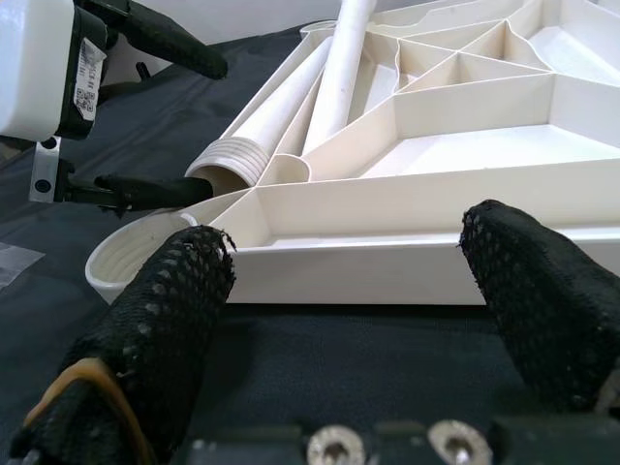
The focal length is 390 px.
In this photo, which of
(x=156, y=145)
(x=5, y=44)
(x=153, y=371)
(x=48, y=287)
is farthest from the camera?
(x=156, y=145)

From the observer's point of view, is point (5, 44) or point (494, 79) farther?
point (494, 79)

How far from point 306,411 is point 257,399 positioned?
0.02m

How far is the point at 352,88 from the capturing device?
29.7 cm

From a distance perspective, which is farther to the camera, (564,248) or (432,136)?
(432,136)

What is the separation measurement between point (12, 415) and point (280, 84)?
28.7cm

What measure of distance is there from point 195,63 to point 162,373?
18.1cm

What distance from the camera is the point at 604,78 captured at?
255 millimetres

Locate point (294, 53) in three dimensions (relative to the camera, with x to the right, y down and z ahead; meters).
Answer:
(-0.020, -0.181, 0.407)

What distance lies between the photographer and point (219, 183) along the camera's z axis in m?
0.23

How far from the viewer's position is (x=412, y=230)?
18.9cm

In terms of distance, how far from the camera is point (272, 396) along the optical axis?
0.14 meters

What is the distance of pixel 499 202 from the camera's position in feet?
0.31

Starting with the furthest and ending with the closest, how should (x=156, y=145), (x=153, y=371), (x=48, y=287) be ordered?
(x=156, y=145)
(x=48, y=287)
(x=153, y=371)

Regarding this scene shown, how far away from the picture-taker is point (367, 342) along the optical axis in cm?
15.1

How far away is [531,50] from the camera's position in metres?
0.29

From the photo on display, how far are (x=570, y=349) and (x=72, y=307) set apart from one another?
0.713 ft

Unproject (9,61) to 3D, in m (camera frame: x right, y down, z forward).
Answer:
(-0.084, -0.046, 0.109)

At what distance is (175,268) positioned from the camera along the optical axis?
75 mm

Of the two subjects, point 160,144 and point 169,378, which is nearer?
point 169,378

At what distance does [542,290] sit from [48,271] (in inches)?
9.91

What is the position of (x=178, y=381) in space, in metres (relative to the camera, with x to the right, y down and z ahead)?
(-0.023, 0.026, 0.066)

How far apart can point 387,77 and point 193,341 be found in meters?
0.32
